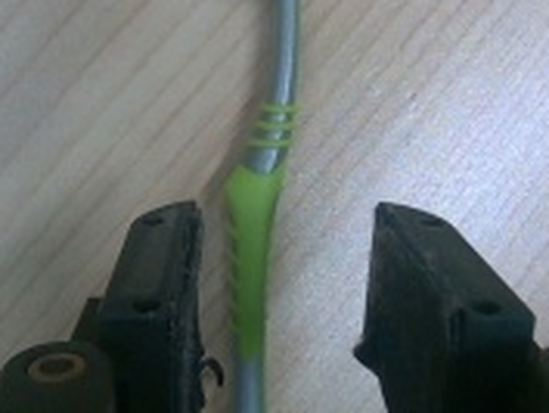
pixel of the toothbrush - (283,38)
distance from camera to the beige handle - not found
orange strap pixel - orange strap not found
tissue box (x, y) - not in this picture
